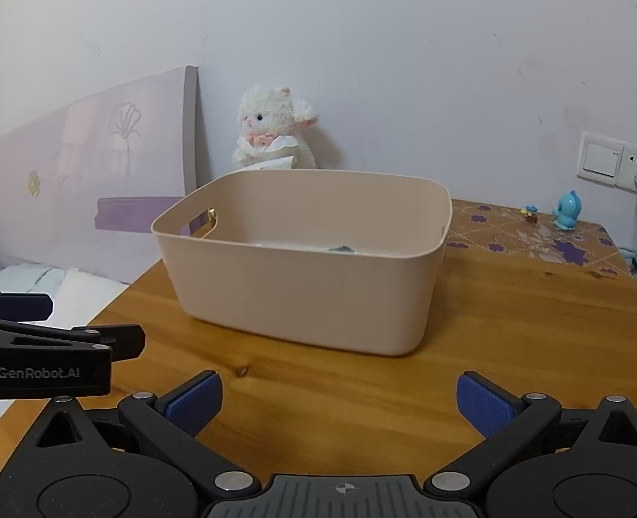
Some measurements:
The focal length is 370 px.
The distance between the lens and the surface at (239, 0) is 62.1cm.
The photo places the surface at (63, 310) at a depth of 92.9cm.
Of the pair the surface at (192, 305) and the surface at (95, 337), the one farther out is the surface at (192, 305).
The direct distance between the surface at (431, 356) and the surface at (318, 145) works out to 52.8cm.
The depth of the surface at (431, 356) is 34.0cm.
The range from the camera to the surface at (589, 76) is 46.5cm.
